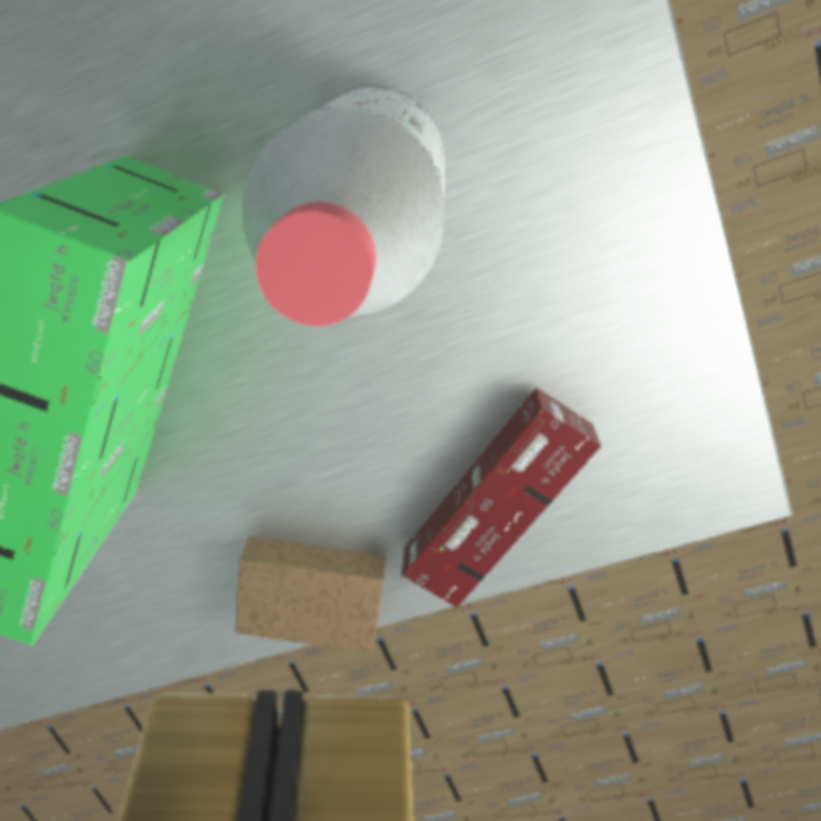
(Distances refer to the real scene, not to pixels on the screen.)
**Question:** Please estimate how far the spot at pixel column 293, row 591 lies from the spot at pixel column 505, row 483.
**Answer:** 14.3 cm

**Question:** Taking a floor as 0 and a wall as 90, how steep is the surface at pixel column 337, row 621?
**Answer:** 0 degrees

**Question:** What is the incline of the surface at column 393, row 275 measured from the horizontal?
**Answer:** 64 degrees

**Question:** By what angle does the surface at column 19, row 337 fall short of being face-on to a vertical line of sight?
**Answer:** 0 degrees

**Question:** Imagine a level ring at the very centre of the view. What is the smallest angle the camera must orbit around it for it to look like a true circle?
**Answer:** 25 degrees

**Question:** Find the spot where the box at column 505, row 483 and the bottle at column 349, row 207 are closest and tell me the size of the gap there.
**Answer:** 11.4 cm

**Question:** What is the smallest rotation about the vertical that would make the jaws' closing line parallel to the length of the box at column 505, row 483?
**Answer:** 58 degrees

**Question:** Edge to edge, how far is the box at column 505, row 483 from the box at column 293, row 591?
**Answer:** 1.2 cm

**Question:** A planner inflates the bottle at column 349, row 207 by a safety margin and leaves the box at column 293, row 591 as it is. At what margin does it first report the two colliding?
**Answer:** 19.7 cm

